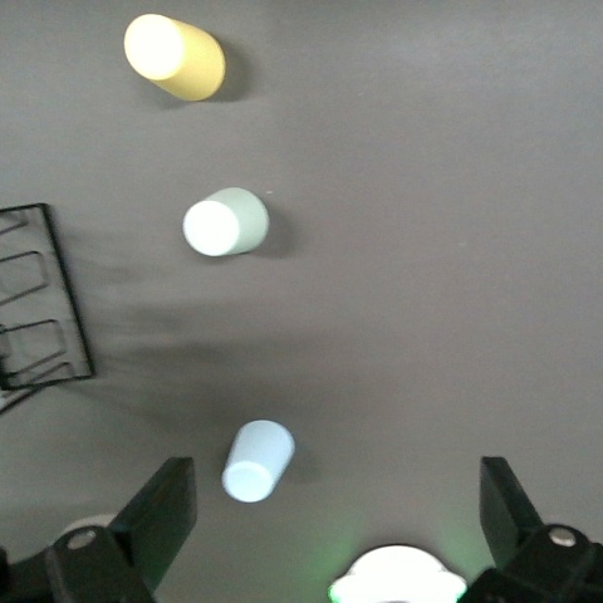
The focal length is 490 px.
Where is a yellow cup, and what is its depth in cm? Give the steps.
Location: (168, 50)
Edges: (125, 31), (222, 79)
Size in the image = √((222 − 125)² + (79 − 31)²) = 108 px
Physical size ≈ 10.4 cm
Depth = focal length × physical size ÷ size in the image = 490 × 10.4 ÷ 108 = 47.2 cm
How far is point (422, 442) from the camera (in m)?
0.637
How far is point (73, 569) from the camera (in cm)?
9.6
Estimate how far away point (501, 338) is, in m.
0.594
